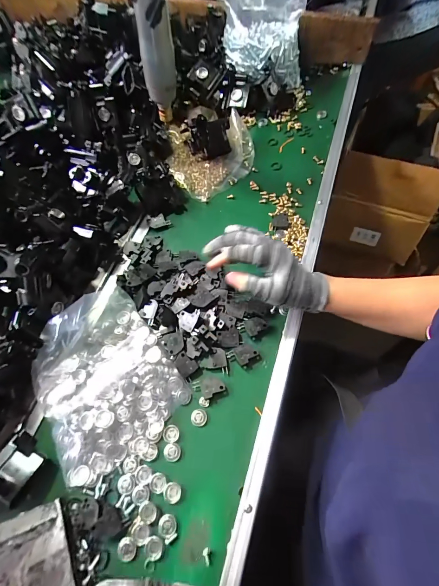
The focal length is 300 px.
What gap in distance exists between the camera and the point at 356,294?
1.179 feet

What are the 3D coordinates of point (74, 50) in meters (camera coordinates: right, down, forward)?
(-0.241, -0.403, 0.504)

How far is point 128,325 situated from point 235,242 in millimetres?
181

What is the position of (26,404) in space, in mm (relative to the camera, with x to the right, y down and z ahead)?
(-238, 138, 374)

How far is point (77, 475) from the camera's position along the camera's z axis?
32.9 cm

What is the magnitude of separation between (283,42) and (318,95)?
0.120 metres

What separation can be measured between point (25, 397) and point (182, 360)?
20.0 cm

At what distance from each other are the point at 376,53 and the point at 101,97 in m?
0.841

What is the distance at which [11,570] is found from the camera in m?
0.288

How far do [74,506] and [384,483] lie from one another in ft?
0.995

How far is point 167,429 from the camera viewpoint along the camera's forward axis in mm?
351

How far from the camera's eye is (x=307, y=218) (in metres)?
0.478

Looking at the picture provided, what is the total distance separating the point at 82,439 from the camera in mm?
333

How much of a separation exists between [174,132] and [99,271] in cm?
29.9

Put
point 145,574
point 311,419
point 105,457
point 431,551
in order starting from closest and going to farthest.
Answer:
point 431,551, point 145,574, point 105,457, point 311,419

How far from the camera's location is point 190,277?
17.07 inches

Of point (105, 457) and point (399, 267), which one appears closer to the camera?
point (105, 457)

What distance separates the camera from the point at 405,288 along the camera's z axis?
35.8 centimetres

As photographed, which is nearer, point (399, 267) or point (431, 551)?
point (431, 551)

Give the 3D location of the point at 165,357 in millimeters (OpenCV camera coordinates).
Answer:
(-67, 80, 376)

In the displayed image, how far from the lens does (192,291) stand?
1.381 ft

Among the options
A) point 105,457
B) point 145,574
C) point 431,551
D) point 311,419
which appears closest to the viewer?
point 431,551

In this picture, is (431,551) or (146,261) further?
(146,261)
